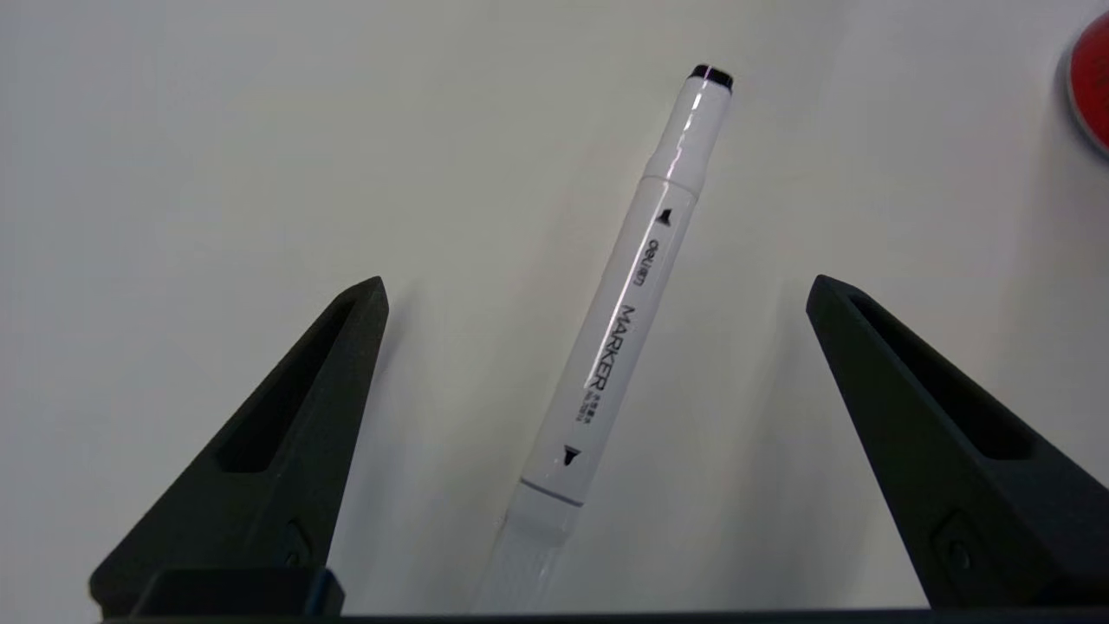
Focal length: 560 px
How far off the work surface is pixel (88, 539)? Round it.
Approx. 0 cm

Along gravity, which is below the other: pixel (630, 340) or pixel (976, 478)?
Pixel (630, 340)

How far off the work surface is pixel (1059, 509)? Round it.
Approx. 8 cm

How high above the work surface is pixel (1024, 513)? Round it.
Approx. 8 cm

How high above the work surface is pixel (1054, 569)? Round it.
Approx. 9 cm

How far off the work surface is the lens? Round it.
Approx. 15 cm

